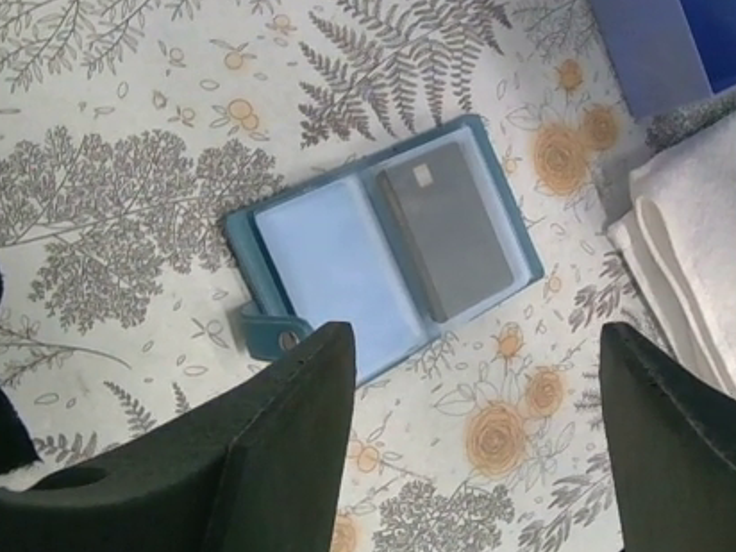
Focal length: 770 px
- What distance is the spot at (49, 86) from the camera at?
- 35.0cm
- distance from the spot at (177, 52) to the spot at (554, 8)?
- 23.5cm
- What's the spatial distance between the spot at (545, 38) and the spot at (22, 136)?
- 29.3cm
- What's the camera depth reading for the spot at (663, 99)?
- 45.7cm
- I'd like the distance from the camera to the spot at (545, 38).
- 46.1cm
